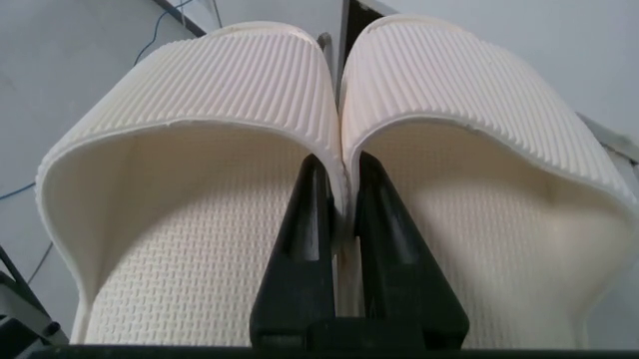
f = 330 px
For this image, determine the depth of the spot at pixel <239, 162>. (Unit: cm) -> 14.5 centimeters
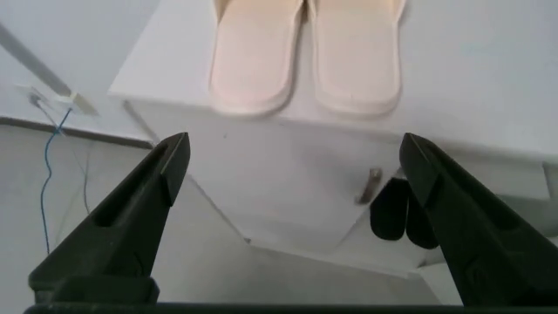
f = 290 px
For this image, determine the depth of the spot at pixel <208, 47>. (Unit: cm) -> 30.0 centimeters
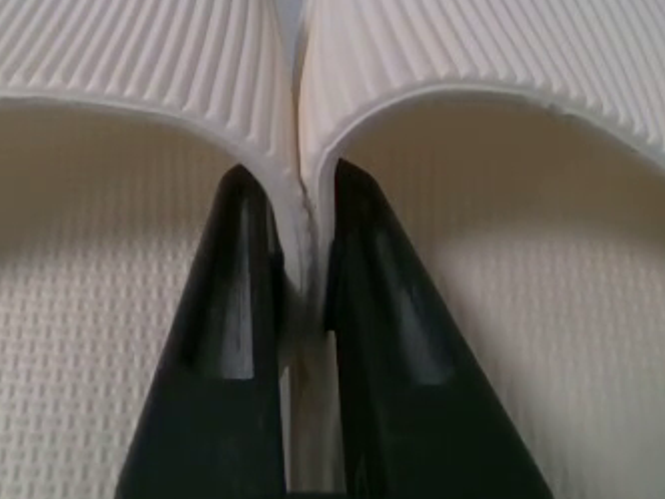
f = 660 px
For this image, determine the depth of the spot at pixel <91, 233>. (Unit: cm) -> 13.5 centimeters
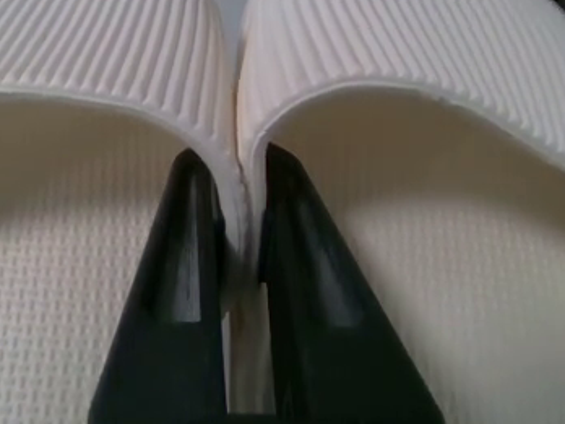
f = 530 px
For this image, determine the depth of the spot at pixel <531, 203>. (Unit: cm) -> 14.4 centimeters
